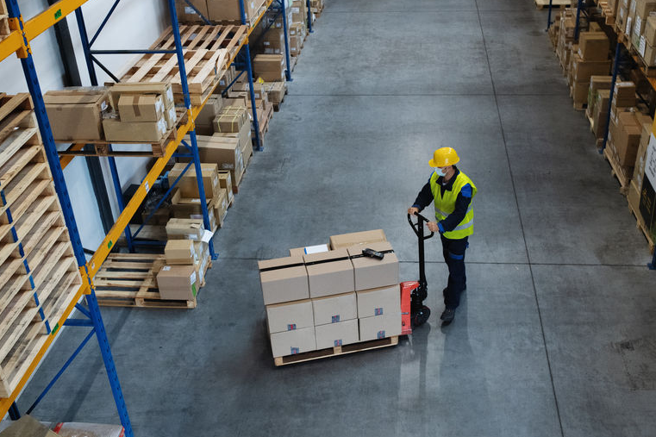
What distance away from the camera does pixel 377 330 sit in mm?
6948

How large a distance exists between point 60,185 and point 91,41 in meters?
3.32

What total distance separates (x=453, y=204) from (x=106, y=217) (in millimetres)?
4447

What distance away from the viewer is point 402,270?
818 centimetres

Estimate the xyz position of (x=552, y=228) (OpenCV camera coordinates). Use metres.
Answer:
(3.02, 0.14, 8.87)

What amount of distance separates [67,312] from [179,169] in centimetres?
418

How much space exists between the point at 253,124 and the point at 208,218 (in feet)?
9.95

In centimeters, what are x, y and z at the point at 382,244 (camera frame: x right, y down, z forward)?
(58, 27, 699)

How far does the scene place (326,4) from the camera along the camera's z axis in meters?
18.7

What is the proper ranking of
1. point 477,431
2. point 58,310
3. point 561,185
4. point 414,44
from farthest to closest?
point 414,44, point 561,185, point 477,431, point 58,310

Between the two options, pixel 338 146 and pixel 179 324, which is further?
pixel 338 146

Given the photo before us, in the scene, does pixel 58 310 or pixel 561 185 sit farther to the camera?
pixel 561 185

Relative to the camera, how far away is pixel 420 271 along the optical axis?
7.21m

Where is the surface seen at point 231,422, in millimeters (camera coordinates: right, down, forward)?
(-918, 1942, 6285)

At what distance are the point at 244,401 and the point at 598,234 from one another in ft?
16.9

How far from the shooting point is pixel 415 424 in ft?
20.2

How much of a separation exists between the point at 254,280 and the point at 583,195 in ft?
16.1

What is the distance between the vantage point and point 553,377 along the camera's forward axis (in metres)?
6.59

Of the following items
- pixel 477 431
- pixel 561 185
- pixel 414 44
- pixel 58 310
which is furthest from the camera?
pixel 414 44

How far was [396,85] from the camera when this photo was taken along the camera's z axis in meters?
13.4

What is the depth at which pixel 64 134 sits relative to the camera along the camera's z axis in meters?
6.41

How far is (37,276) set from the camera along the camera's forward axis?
447 centimetres

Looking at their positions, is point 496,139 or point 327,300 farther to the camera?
point 496,139
